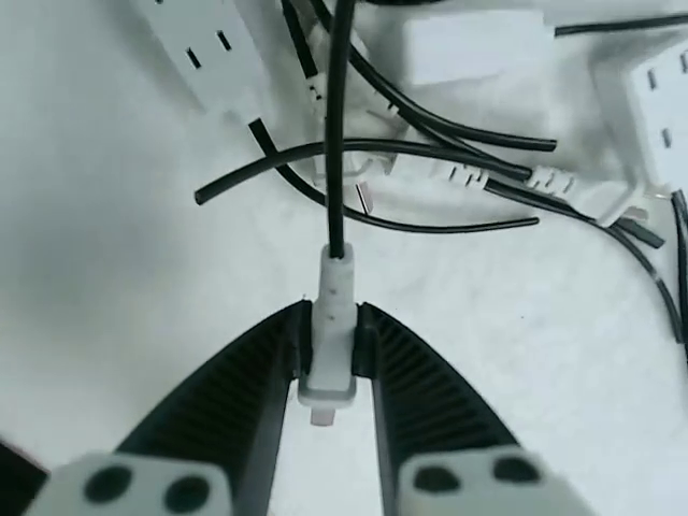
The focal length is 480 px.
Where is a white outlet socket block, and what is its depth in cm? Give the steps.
Pixel: (204, 48)
Edges: (176, 70), (245, 26)
Span in the image = sqrt((245 - 176)**2 + (70 - 26)**2) = 82 px
Actual span ~ 2.7 cm
Distance from the camera = focal length * actual span / span in the image = 480 * 2.7 / 82 = 15.8 cm
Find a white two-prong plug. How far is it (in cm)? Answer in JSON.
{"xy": [328, 364], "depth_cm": 12.8}
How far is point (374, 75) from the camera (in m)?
0.158
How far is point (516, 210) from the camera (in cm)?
20.0
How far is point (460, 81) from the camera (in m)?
0.181
